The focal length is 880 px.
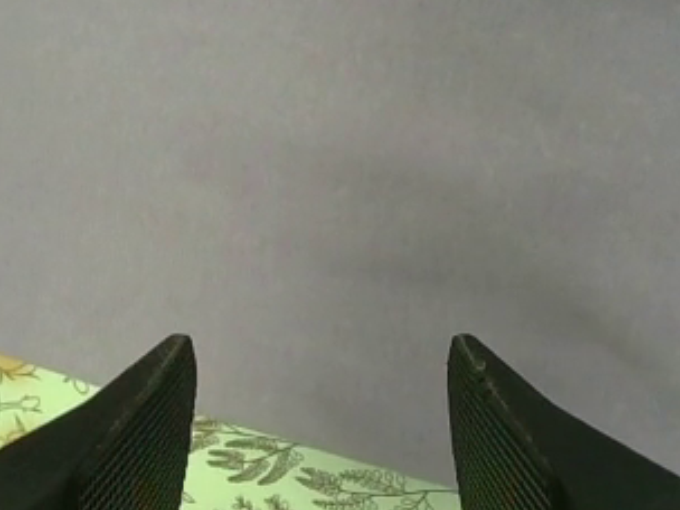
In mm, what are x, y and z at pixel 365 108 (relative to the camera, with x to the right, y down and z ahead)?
(6, -33, 198)

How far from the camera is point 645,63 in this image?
17.6cm

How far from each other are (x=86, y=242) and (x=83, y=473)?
0.516 ft

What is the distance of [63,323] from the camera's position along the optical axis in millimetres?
247

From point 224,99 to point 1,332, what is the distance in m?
0.105

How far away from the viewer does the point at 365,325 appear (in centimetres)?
21.5

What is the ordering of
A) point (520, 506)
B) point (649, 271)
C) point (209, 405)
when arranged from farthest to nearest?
1. point (209, 405)
2. point (649, 271)
3. point (520, 506)

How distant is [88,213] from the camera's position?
232 mm

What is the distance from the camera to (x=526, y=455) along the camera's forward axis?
0.092 meters

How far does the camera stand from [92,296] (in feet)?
0.789

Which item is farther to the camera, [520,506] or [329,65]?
[329,65]

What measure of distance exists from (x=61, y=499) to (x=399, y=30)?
137 millimetres

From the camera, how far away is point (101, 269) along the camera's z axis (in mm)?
237

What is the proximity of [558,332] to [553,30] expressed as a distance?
0.219 feet

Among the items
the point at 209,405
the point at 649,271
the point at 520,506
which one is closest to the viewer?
the point at 520,506

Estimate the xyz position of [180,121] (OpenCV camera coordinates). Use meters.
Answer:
(-0.039, -0.033, 0.215)

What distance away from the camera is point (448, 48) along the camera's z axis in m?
0.188

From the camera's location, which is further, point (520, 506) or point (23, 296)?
point (23, 296)

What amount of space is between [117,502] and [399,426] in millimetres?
135

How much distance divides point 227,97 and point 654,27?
9.6 centimetres

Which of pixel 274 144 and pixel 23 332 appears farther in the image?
pixel 23 332

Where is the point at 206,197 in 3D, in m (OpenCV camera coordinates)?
(-0.033, -0.014, 0.219)

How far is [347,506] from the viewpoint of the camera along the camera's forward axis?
235 mm
